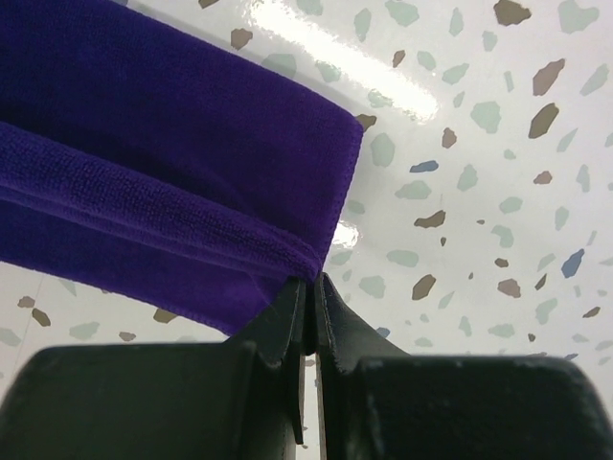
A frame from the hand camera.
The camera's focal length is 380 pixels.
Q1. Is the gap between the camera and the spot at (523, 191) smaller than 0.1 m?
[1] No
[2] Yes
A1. [1]

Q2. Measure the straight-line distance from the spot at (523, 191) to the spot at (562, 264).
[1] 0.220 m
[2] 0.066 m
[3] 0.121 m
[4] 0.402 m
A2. [2]

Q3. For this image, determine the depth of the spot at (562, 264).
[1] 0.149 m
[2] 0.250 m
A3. [2]

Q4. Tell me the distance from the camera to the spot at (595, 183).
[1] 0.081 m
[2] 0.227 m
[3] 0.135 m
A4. [2]

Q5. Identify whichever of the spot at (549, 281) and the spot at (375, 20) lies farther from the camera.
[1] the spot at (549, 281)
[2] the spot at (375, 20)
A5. [1]

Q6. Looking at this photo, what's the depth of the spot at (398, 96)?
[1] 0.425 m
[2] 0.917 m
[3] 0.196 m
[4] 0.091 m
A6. [3]

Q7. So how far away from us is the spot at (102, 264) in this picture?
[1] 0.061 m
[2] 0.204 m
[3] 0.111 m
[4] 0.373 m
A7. [2]

